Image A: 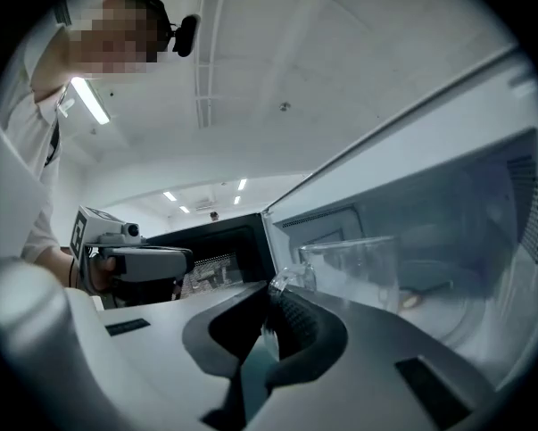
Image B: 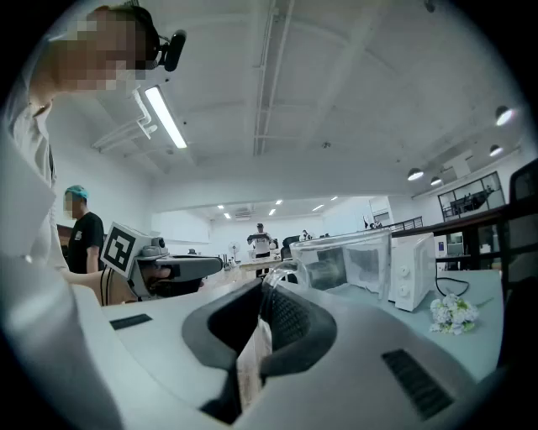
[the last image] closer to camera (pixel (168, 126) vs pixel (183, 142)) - Pixel (168, 126)
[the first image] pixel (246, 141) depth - 2.71 m
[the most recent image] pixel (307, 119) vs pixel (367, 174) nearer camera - Pixel (307, 119)
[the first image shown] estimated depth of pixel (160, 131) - 2.13 m
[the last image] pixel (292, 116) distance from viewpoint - 2.33 m
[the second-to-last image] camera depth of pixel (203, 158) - 2.42 m
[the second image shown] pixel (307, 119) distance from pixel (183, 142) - 2.61 m
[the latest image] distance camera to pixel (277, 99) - 1.92 m
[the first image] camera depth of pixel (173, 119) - 2.01 m
